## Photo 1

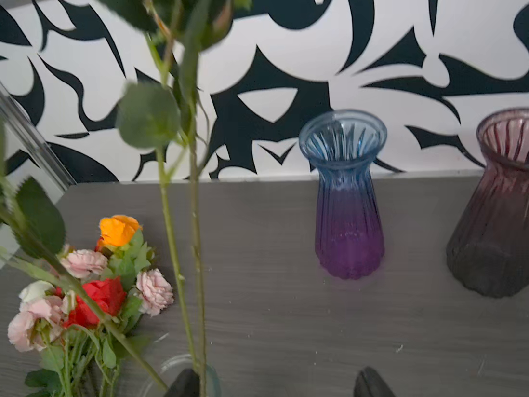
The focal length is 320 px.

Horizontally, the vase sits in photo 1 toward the right.
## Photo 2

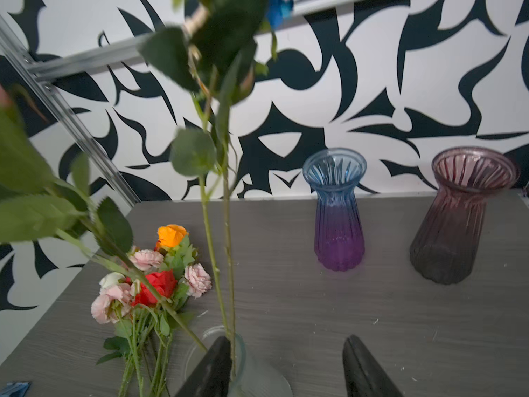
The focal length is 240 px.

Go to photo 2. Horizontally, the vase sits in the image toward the right.
